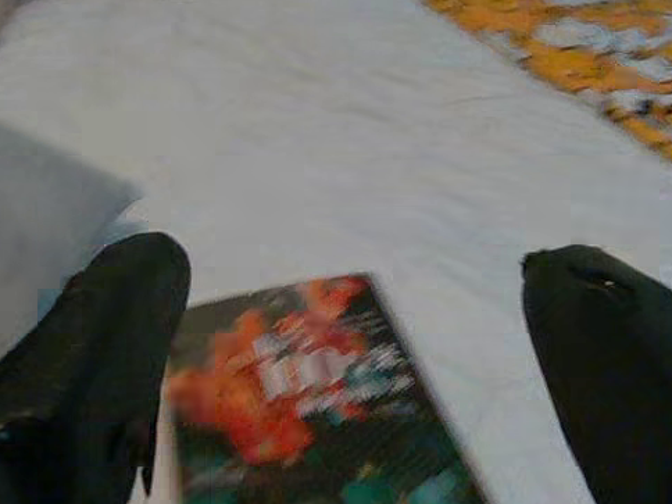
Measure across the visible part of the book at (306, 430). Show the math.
Actual span ≈ 13.6 cm
Endpoints: (177, 447), (438, 413)
Span in the image = sqrt((438 - 177)^2 + (447 - 413)^2) = 263 px
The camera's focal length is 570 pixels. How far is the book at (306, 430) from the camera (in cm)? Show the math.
Depth = focal length * actual span / span in the image = 570 * 13.6 / 263 = 29.5 cm
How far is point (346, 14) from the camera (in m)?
0.931
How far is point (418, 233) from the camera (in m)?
0.460
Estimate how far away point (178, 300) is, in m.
0.098
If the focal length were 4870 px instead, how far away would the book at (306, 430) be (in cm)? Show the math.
Depth = focal length * actual span / span in the image = 4870 * 13.6 / 263 = 251.8 cm
